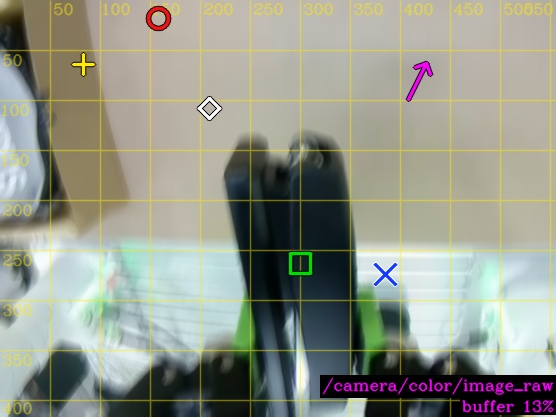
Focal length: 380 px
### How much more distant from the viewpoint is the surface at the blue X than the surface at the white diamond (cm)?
18.3 cm.

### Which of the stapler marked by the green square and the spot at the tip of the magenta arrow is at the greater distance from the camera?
The spot at the tip of the magenta arrow.

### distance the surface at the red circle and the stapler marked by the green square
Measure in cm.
29.6 cm.

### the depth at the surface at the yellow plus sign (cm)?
31.5 cm.

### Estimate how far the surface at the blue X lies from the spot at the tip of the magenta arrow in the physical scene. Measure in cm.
32.1 cm.

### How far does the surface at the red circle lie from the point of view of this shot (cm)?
29.9 cm.

